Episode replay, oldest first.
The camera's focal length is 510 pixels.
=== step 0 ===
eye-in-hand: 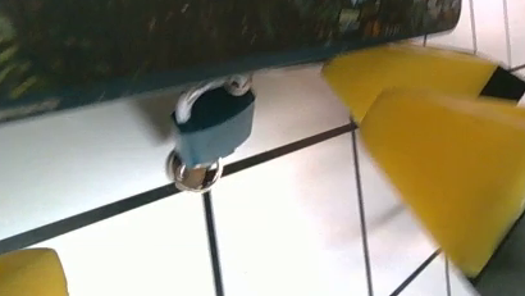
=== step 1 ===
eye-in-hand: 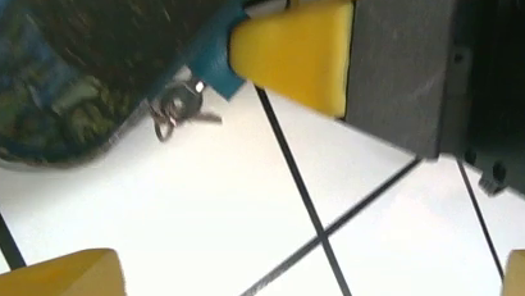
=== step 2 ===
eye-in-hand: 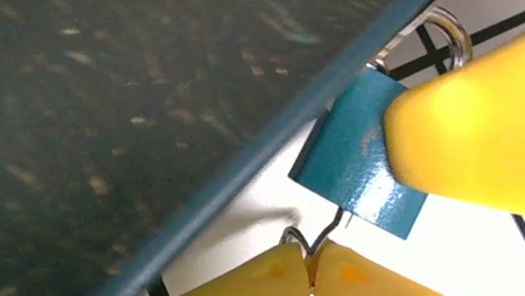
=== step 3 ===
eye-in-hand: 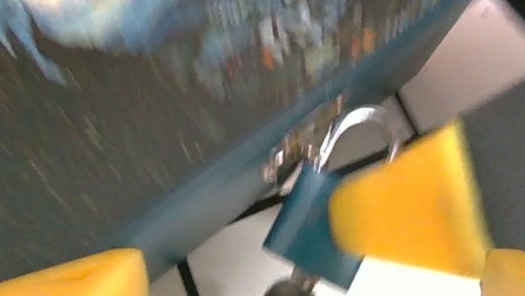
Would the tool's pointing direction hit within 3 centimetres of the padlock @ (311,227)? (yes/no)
yes
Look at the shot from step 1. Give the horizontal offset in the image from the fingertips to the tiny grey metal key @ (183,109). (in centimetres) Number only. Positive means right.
-4.5
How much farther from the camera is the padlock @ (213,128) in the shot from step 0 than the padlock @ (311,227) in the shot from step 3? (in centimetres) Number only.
2.6
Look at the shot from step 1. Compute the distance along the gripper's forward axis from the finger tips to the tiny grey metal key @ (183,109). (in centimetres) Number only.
8.6
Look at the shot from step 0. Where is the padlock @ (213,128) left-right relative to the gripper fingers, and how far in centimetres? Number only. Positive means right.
-2.9
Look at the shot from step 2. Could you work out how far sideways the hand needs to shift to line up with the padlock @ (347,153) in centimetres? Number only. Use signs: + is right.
0.6
